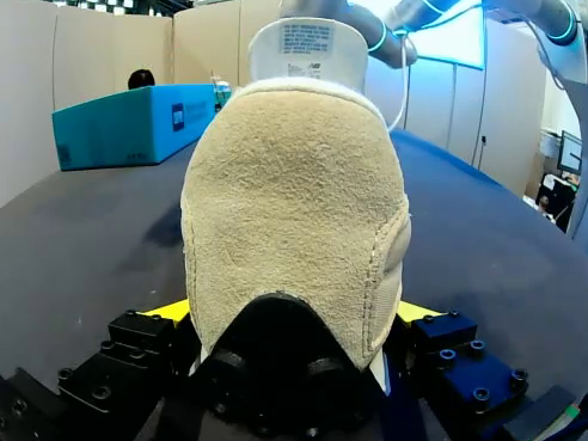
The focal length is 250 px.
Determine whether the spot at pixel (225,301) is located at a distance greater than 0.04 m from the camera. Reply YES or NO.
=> YES
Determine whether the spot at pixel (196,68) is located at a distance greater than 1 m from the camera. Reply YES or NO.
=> YES
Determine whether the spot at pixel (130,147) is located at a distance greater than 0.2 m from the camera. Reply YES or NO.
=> YES
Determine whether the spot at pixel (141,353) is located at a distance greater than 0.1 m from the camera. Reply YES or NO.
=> NO
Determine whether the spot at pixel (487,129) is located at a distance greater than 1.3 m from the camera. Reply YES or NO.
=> YES
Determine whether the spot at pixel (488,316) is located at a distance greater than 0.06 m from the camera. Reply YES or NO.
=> YES
